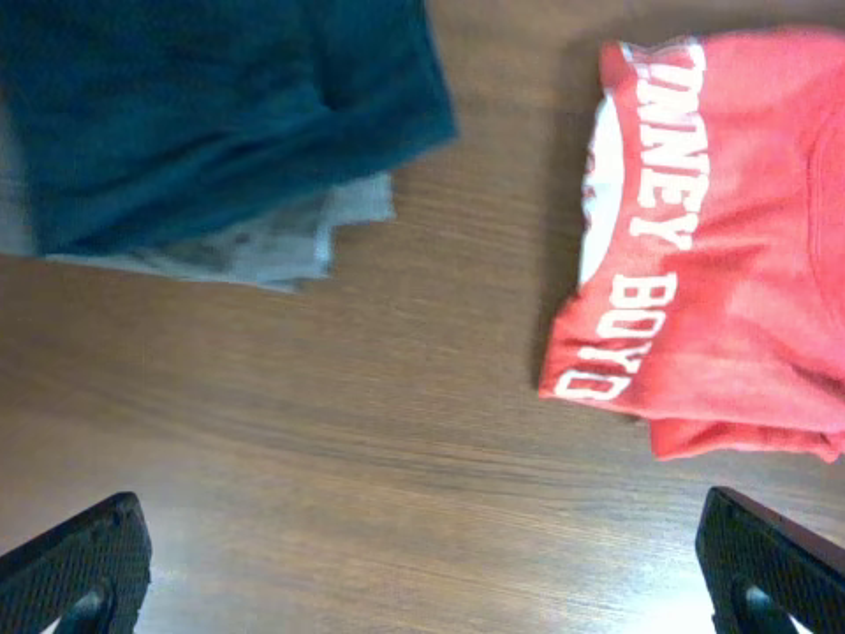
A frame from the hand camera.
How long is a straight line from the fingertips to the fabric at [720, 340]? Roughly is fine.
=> 303 millimeters
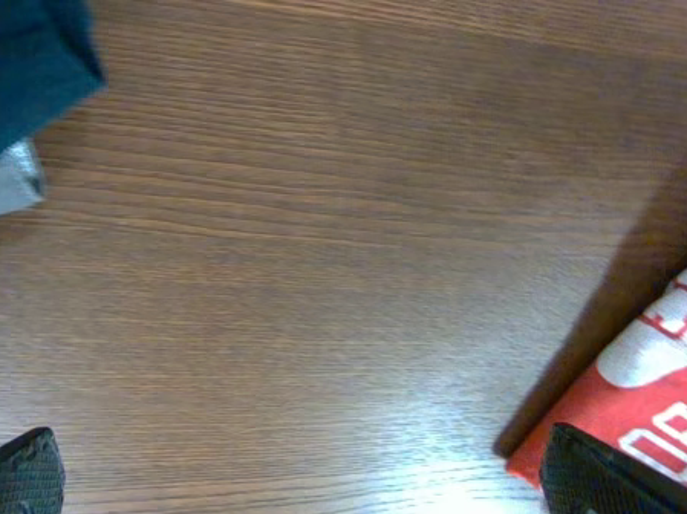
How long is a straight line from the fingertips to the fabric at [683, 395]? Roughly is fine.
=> 267 millimeters
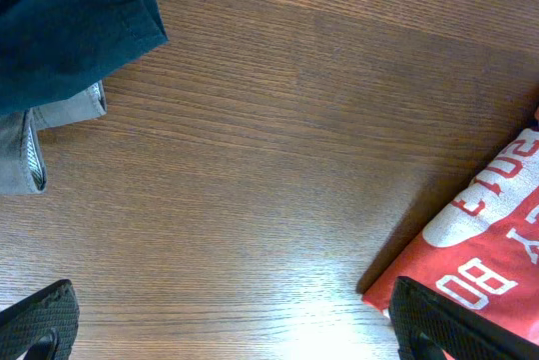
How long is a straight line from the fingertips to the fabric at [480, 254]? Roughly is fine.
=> 267 millimeters
